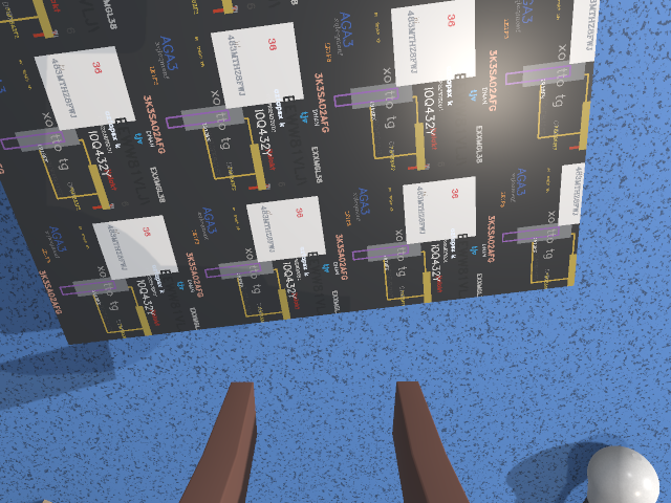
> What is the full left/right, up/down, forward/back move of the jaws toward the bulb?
right by 138 mm, then down by 88 mm, then forward by 49 mm
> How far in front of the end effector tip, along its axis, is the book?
48 mm
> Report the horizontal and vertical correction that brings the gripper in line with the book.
left by 10 mm, then up by 64 mm
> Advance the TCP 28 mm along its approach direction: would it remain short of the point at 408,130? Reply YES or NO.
YES
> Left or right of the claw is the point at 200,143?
left
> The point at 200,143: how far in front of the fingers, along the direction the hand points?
48 mm
